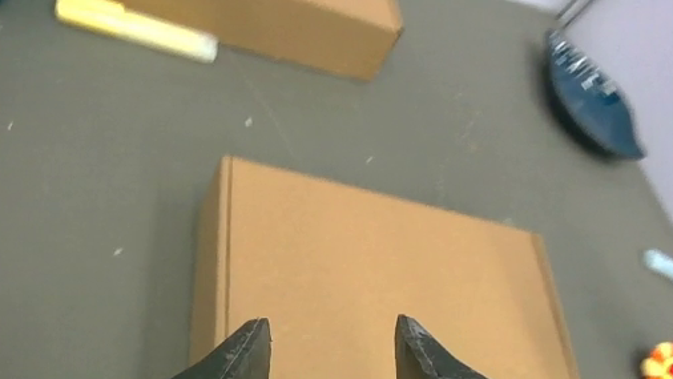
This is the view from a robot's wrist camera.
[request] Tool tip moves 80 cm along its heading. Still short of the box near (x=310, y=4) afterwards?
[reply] no
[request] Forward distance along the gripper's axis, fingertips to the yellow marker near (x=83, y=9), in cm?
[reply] 29.9 cm
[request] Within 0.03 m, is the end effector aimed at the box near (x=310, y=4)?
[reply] no
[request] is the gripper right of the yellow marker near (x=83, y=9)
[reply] yes
